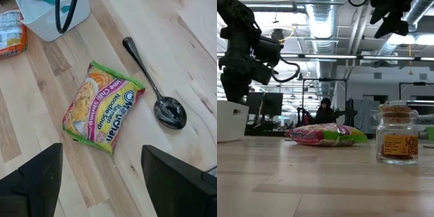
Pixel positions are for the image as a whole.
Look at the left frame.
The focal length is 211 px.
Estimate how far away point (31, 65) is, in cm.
47.2
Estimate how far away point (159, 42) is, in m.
0.387
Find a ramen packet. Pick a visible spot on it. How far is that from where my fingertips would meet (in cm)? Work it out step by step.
Where the fingertips would meet: pixel (104, 153), depth ≈ 10.9 cm
Ramen packet: pixel (103, 108), depth ≈ 35.2 cm
Forward = object depth − fingertip depth = 35.2 − 10.9 = 24.3 cm
Right of the fingertips ≈ 2.2 cm
Down from the fingertips ≈ -3.4 cm
Distance = √(forward² + right² + down²) = √(24.3² + 2.2² + (-3.4)²) = 24.6 cm
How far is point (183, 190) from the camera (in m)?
0.069
